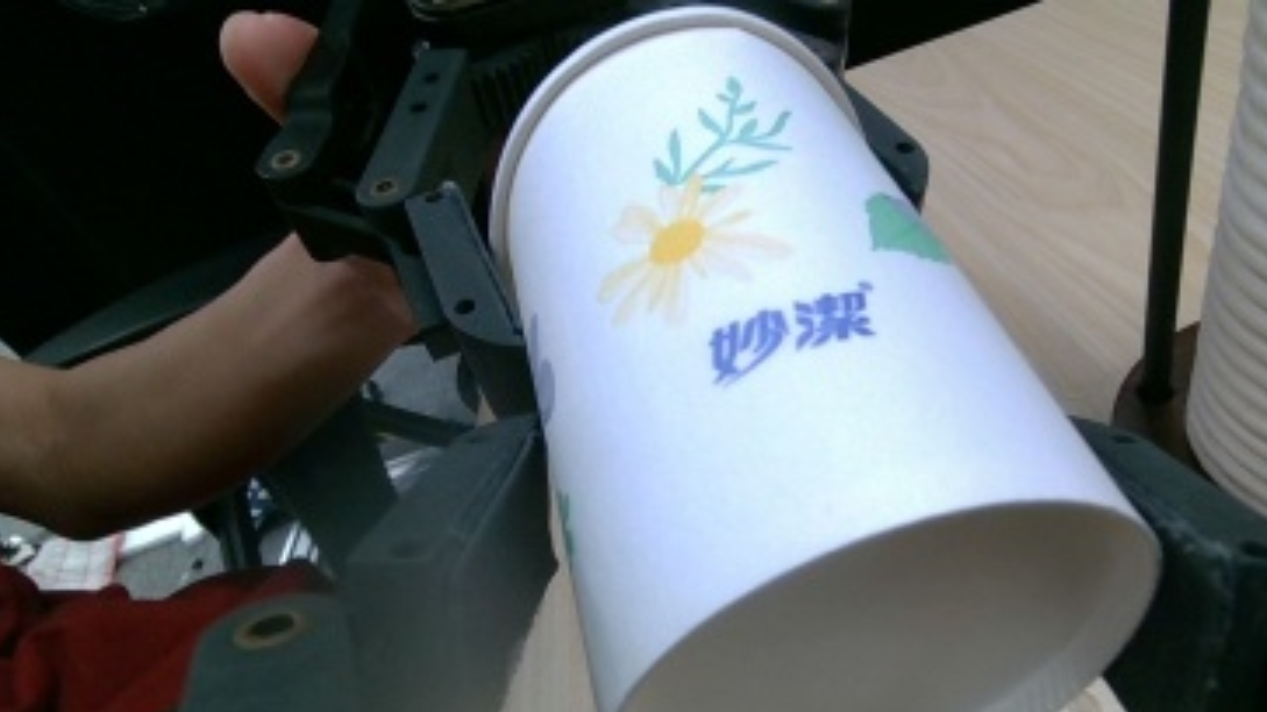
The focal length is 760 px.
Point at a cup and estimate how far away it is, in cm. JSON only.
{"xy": [804, 434], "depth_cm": 6.1}
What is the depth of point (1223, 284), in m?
0.146
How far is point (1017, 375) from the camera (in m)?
0.069
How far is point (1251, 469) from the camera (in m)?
0.152
